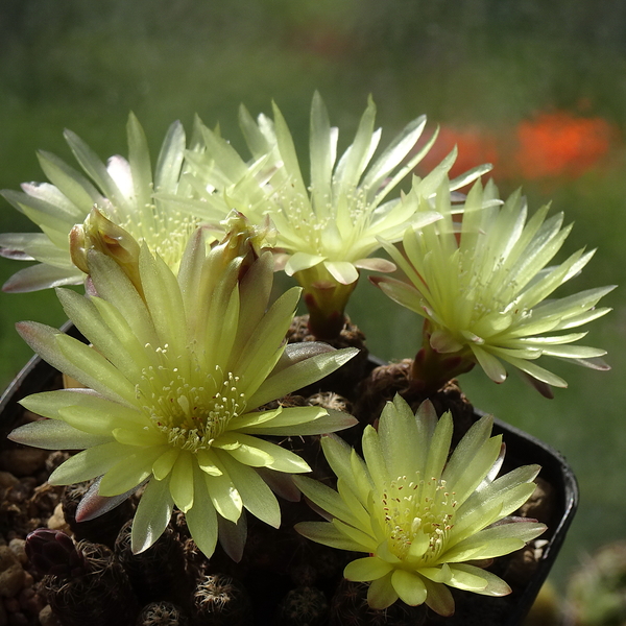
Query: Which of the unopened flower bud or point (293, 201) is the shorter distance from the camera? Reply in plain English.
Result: The unopened flower bud is nearer the lens.
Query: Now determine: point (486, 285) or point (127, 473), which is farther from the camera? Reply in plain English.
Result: The farther one is point (486, 285).
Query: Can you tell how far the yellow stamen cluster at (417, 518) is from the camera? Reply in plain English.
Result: It's roughly 15.2 centimetres from the lens.
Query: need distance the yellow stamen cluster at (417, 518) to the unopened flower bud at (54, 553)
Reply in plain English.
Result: approx 4.4 centimetres
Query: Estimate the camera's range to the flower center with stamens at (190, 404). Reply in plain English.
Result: Roughly 15.6 centimetres from the viewpoint.
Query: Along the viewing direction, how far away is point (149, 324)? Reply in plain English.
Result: 15.4 centimetres from the camera.
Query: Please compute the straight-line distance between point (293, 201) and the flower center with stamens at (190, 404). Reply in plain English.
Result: Close to 3.9 centimetres.
